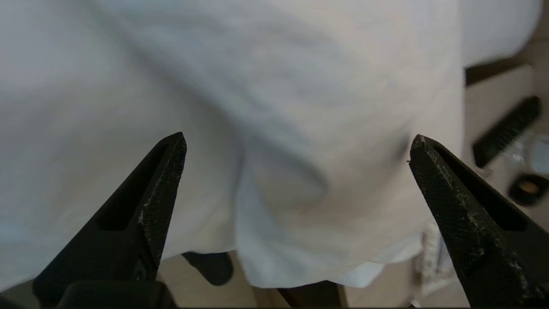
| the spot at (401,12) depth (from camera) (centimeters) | 12.1 |
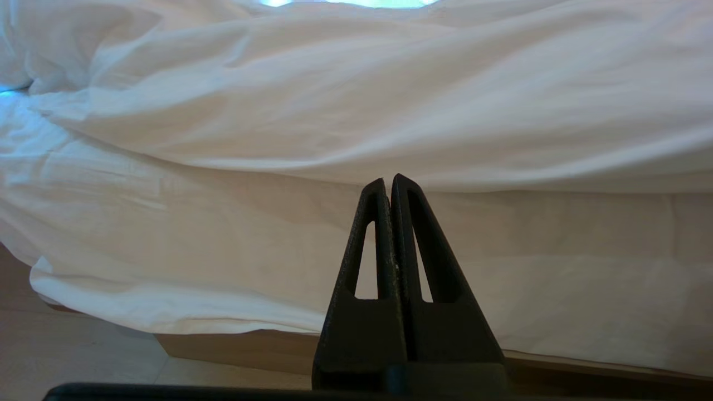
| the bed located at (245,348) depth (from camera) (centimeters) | 67.5 |
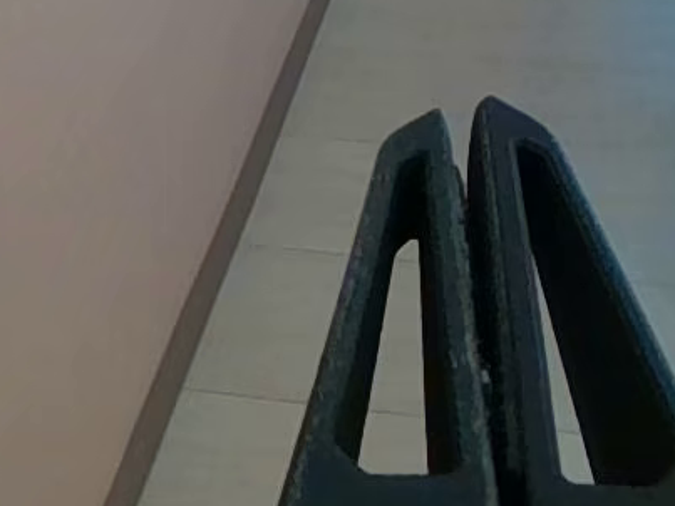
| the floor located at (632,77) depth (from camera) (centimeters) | 136.4 |
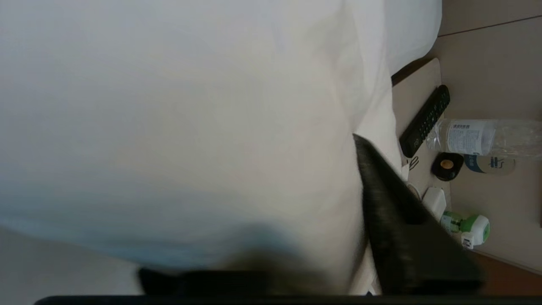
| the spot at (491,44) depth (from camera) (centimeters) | 54.8 |
